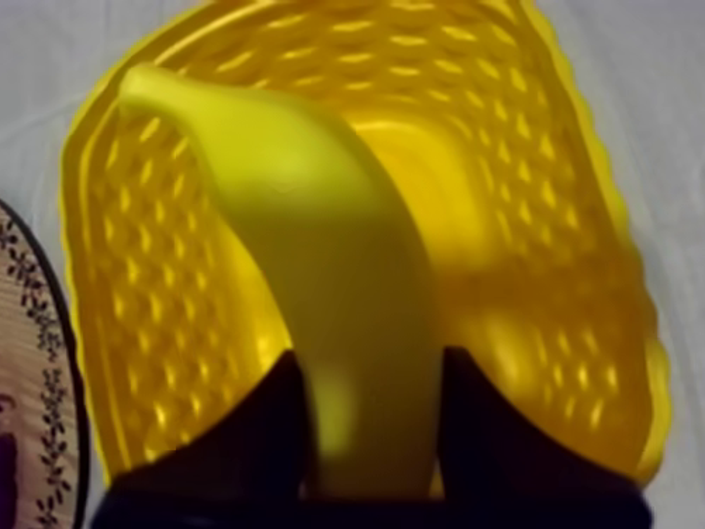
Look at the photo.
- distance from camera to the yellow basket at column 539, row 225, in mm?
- ~216 millimetres
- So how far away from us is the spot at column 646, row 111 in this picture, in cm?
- ~26.4 centimetres
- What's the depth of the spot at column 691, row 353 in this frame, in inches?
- ~9.3 inches
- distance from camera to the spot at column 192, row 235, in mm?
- ~248 millimetres
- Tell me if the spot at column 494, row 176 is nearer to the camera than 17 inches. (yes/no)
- yes
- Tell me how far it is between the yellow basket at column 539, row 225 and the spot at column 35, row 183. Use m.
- ~0.299 metres
